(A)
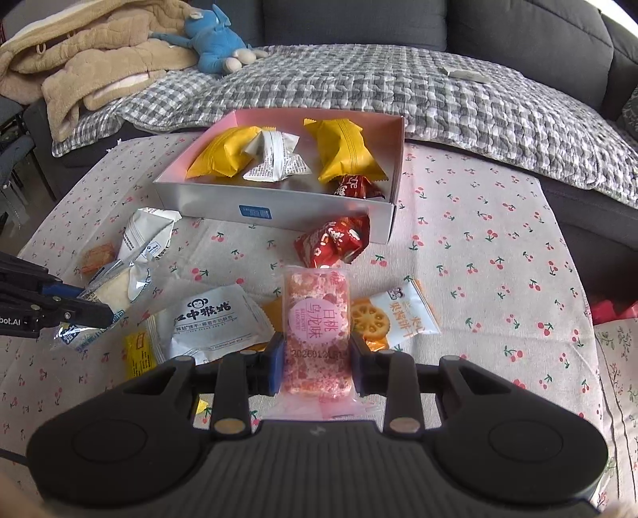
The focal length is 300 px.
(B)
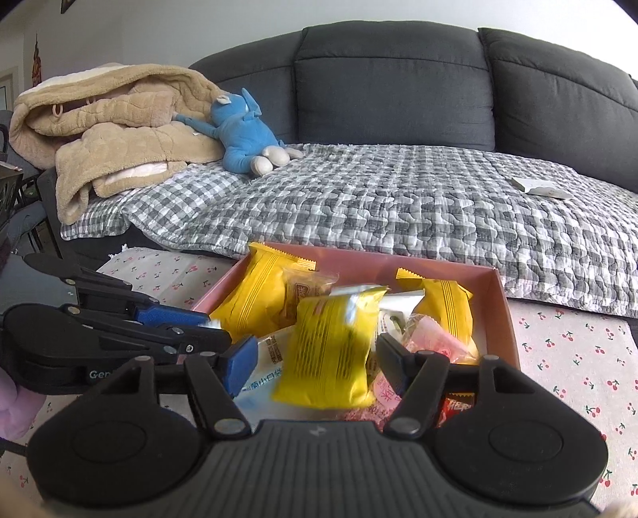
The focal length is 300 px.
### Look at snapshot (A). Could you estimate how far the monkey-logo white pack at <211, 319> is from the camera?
18.9cm.

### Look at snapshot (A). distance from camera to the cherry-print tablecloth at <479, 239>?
26.1cm.

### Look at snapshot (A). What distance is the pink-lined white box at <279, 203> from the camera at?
25.6cm.

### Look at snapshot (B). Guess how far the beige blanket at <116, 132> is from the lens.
60.9cm.

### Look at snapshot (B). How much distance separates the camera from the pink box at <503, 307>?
20.4cm.

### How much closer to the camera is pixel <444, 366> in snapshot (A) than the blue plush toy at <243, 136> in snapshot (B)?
56.6cm.

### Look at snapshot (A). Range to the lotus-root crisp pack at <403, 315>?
20.3cm.

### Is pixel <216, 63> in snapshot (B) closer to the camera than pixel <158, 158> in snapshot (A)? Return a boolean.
False

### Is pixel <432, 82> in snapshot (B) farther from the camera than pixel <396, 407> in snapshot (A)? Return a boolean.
True

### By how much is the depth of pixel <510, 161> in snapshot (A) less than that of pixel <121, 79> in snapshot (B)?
26.7cm.

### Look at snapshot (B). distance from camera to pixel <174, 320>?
18.4cm.

